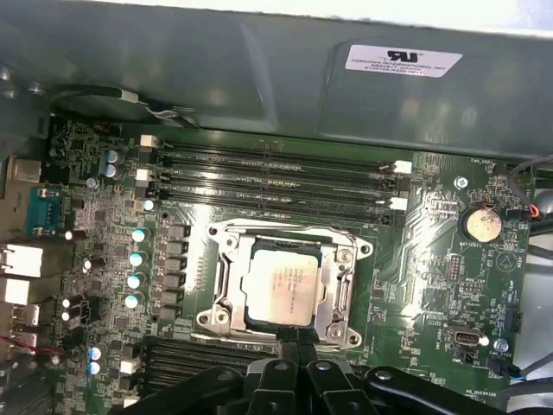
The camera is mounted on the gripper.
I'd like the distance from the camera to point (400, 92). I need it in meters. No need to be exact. Roughly 0.13 metres.
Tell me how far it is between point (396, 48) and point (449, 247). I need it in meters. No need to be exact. Roughly 0.15 metres.
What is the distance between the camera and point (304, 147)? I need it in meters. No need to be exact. Roughly 0.21 metres.
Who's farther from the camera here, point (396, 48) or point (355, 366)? Point (355, 366).
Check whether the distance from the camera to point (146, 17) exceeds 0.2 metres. No.
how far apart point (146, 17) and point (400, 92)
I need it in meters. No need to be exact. Roughly 0.09 metres.
